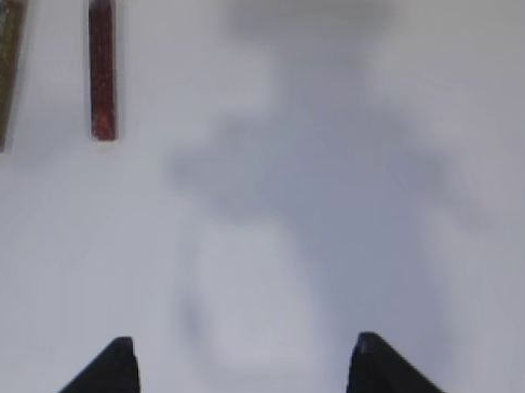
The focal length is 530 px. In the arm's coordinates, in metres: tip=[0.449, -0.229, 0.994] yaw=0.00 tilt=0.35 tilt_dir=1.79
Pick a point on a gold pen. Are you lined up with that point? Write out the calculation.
Gold pen: pixel (1, 76)
Going straight down, the gripper lands at: (261, 252)
Offset right in the image ≈ -0.160 m
Offset up in the image ≈ 0.107 m
Image right, in the arm's axes = (cos(yaw), sin(yaw)) = (cos(0.00), sin(0.00)) = (1.000, 0.000)
Image up, in the arm's axes = (-sin(yaw), cos(yaw)) = (0.000, 1.000)
Move = offset right * image right + offset up * image up = -0.160 * (1.000, 0.000) + 0.107 * (0.000, 1.000) = (-0.160, 0.107) m
New position = tip + move = (0.449, -0.229) + (-0.160, 0.107) = (0.289, -0.122) m
Distance to move = sqrt((-0.160)^2 + 0.107^2) = 0.192 m
Lined up (within 0.02 m)? 0.192 >= 0.02, so no
